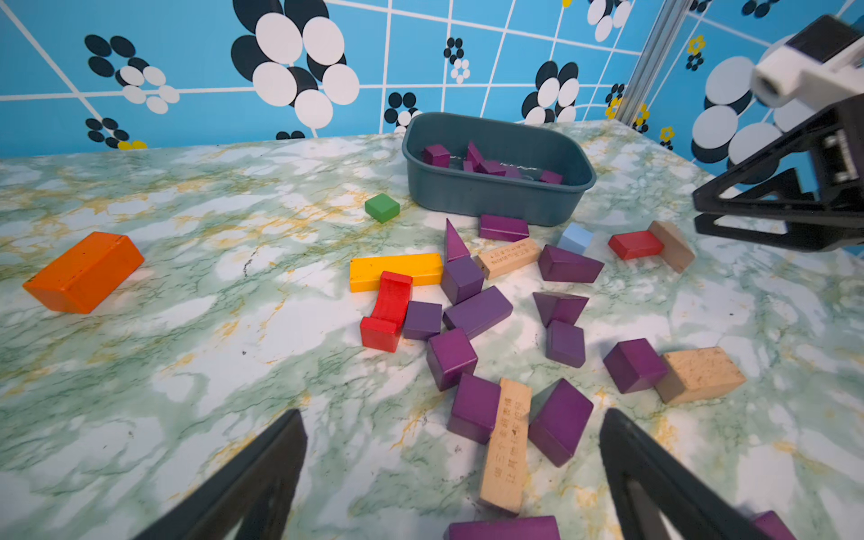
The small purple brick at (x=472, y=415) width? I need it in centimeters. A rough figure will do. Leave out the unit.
3

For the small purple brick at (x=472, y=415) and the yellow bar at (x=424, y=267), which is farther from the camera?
yellow bar

